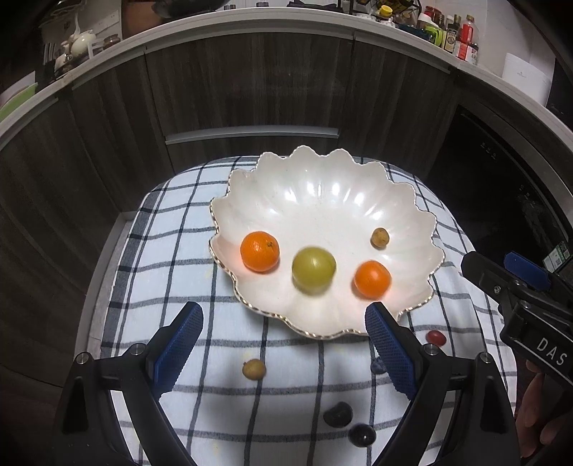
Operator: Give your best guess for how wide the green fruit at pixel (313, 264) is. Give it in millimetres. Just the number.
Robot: 45
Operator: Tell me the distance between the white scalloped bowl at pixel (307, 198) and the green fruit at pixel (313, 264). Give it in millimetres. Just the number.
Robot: 151
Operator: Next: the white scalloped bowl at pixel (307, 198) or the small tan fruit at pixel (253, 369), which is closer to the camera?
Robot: small tan fruit
